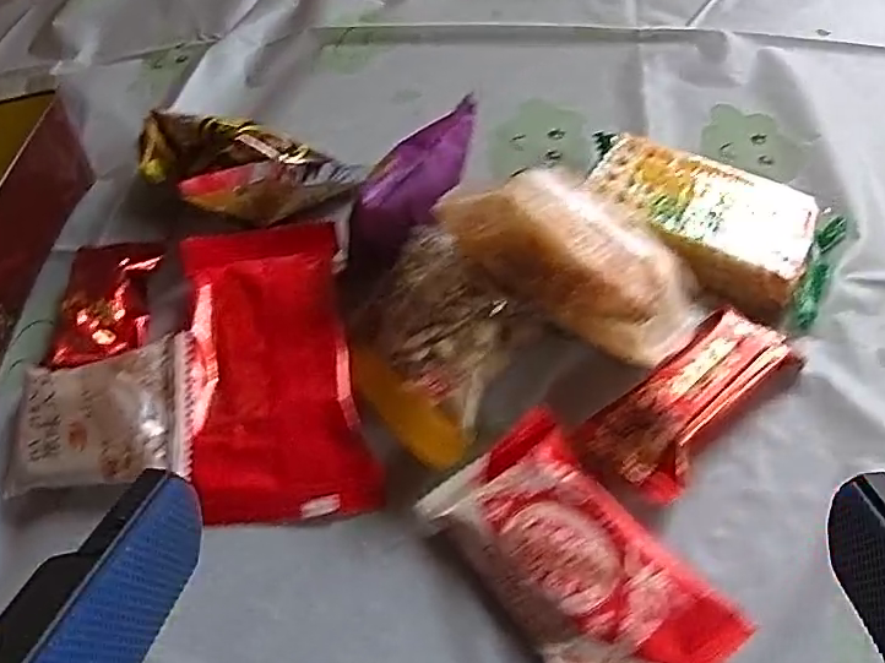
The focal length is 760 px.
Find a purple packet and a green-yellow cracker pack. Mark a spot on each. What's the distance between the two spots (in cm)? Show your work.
Purple packet: pixel (416, 178), depth ≈ 24.7 cm
Green-yellow cracker pack: pixel (704, 202), depth ≈ 27.6 cm
Offset in the image plane ≈ 10.4 cm
Depth offset = 27.6 - 24.7 = 2.9 cm
Distance = sqrt(offset in the image plane^2 + depth offset^2) = sqrt(10.4^2 + 2.9^2) = 10.8 cm
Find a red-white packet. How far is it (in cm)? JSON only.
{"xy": [593, 564], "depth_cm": 18.5}
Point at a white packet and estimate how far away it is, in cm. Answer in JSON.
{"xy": [91, 423], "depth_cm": 21.7}
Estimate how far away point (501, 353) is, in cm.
23.4
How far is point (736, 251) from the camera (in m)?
0.260
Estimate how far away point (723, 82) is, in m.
0.357
